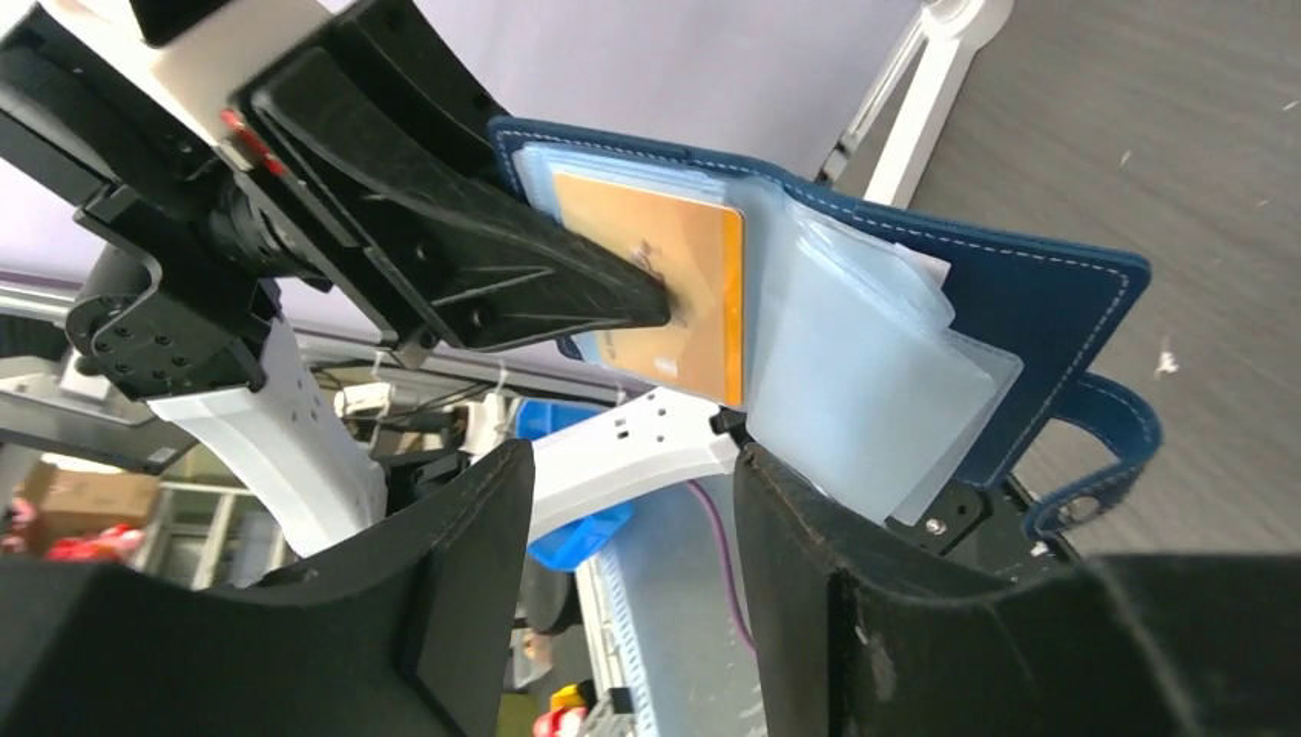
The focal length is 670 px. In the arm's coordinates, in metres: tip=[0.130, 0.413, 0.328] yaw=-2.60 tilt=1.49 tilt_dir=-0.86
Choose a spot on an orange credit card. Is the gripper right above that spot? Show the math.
Orange credit card: at (675, 234)
Going straight down, the gripper lands at: (903, 510)
Error right in the image ≈ 0.011 m, after correcting for the viewing angle (in raw pixels, the point is left of the landing spot)
Error up in the image ≈ 0.060 m
Image right, in the arm's axes = (cos(yaw), sin(yaw)) = (cos(-2.60), sin(-2.60)) = (-0.857, -0.516)
Image up, in the arm's axes = (-sin(yaw), cos(yaw)) = (0.516, -0.857)
Move = error right * image right + error up * image up = 0.011 * (-0.857, -0.516) + 0.060 * (0.516, -0.857) = (0.022, -0.057) m
Target = tip + move = (0.130, 0.413) + (0.022, -0.057) = (0.152, 0.356) m
Distance to move = sqrt(0.022^2 + (-0.057)^2) = 0.061 m
Lined up (within 0.02 m)? 0.061 >= 0.02, so no
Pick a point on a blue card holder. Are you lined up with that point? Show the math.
Blue card holder: at (1040, 292)
Going straight down, the gripper lands at: (903, 510)
Error right in the image ≈ 0.066 m
Error up in the image ≈ 0.023 m
Image right, in the arm's axes = (cos(yaw), sin(yaw)) = (cos(-2.60), sin(-2.60)) = (-0.857, -0.516)
Image up, in the arm's axes = (-sin(yaw), cos(yaw)) = (0.516, -0.857)
Move = error right * image right + error up * image up = 0.066 * (-0.857, -0.516) + 0.023 * (0.516, -0.857) = (-0.045, -0.054) m
Target = tip + move = (0.130, 0.413) + (-0.045, -0.054) = (0.085, 0.359) m
Distance to move = sqrt((-0.045)^2 + (-0.054)^2) = 0.070 m
Lined up (within 0.02 m)? 0.070 >= 0.02, so no
